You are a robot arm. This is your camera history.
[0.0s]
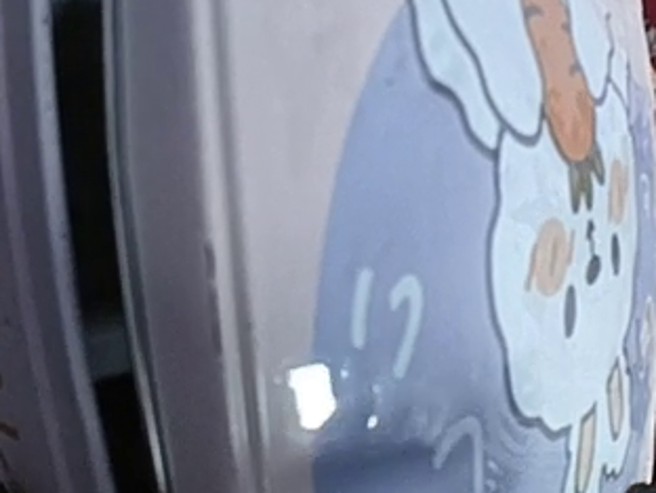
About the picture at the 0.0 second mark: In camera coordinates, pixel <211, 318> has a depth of 2.4 inches.
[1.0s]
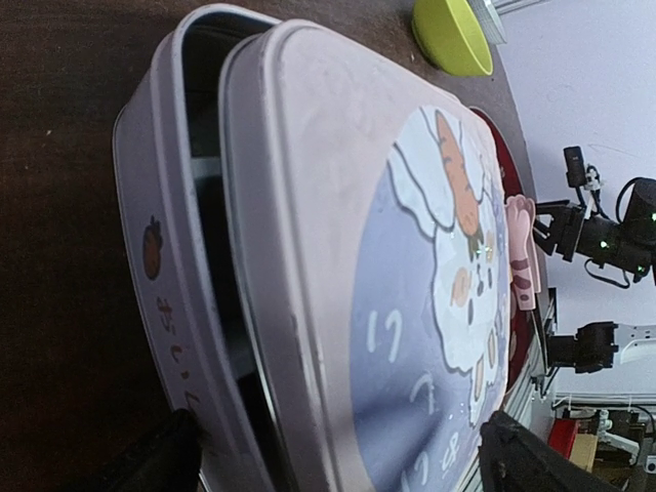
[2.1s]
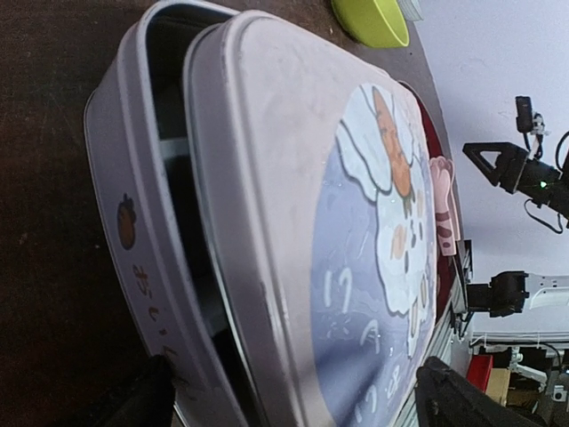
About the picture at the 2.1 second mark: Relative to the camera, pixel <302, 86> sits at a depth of 2.8 inches.
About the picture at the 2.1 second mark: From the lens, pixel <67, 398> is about 2.9 inches away.
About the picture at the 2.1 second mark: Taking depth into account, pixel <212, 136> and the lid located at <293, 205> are 0.9 inches apart.
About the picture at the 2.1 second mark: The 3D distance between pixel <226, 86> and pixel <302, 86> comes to 1.0 inches.
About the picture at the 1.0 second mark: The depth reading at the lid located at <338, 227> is 2.7 inches.
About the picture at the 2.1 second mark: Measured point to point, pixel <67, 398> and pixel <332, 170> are 4.8 inches apart.
